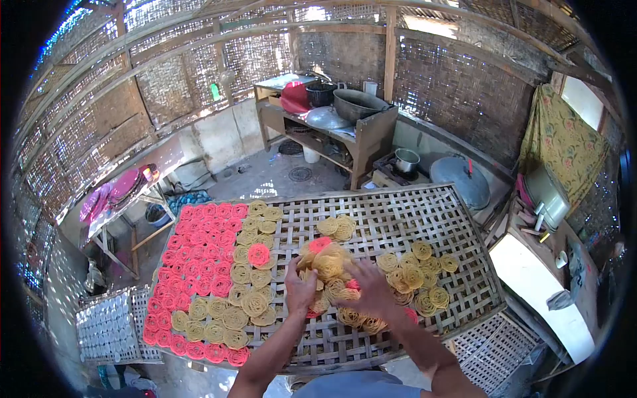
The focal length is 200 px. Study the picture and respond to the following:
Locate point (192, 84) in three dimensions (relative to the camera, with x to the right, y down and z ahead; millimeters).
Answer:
(-1211, -1062, 1440)

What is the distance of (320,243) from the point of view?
0.584 m

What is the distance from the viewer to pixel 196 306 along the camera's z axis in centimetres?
43.8

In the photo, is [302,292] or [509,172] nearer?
[302,292]

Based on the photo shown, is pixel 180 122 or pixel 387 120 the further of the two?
pixel 180 122

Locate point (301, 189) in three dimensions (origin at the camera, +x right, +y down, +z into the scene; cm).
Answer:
(-17.5, -6.5, 200.2)

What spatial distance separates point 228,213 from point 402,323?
25.52 inches

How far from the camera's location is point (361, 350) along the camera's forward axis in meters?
0.375

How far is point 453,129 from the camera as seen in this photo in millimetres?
1285

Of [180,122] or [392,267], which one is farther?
[180,122]

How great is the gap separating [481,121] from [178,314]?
1875 millimetres

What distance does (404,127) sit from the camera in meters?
1.513

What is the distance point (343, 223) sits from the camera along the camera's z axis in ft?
2.073

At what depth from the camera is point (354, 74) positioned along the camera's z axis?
5.391 ft

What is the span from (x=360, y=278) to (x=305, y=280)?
0.416ft

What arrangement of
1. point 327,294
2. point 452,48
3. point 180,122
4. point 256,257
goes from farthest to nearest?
point 180,122 > point 452,48 > point 256,257 > point 327,294

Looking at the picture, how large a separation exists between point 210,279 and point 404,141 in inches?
63.38

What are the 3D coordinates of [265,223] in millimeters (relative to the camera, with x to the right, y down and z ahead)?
(-180, 92, 657)

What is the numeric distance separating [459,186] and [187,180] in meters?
2.363

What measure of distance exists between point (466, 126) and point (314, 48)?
5.415 ft

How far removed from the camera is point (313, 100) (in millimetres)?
1638

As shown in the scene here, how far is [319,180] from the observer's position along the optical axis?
2.093 metres

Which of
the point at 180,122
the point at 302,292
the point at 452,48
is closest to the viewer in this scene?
the point at 302,292
